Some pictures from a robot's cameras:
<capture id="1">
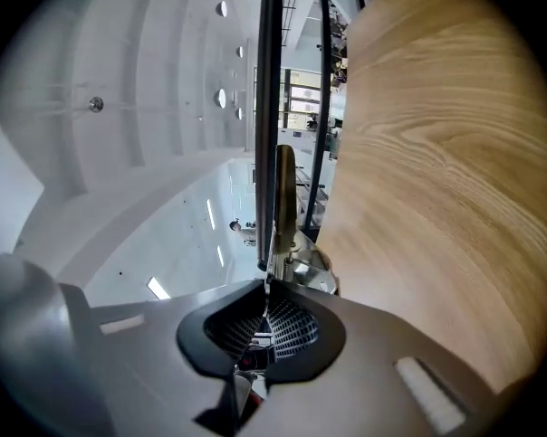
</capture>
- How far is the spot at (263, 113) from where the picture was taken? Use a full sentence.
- Relative to the camera, the spot at (263, 113) sits at a depth of 38.7 centimeters.
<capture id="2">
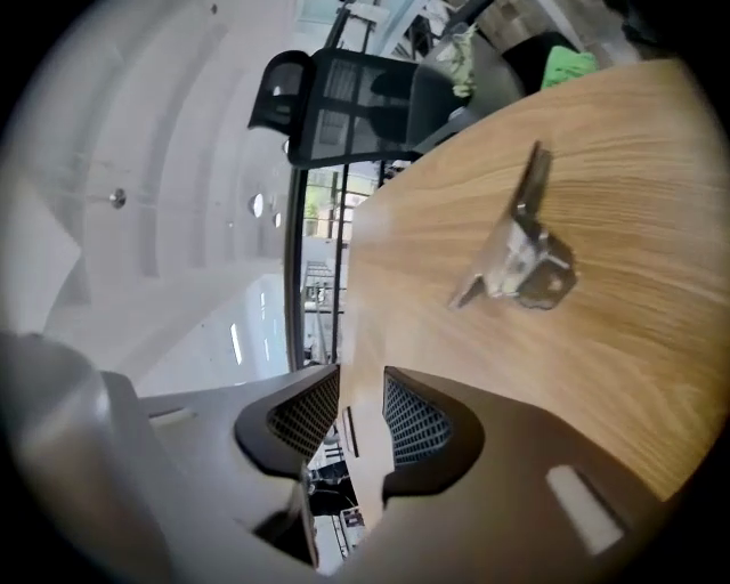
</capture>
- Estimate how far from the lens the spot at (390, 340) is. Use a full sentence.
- In camera coordinates, the spot at (390, 340) has a depth of 34.5 centimeters.
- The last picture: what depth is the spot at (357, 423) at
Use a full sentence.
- The camera sees the spot at (357, 423) at a depth of 54.7 centimeters.
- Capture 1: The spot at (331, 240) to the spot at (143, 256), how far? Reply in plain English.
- Straight-line distance, the spot at (331, 240) to the spot at (143, 256): 384.2 centimeters.
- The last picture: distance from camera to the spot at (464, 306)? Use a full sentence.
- The camera is separated from the spot at (464, 306) by 17.5 centimeters.
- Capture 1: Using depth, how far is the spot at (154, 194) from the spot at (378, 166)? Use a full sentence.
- The Euclidean distance from the spot at (154, 194) to the spot at (378, 166) measures 179.9 centimeters.
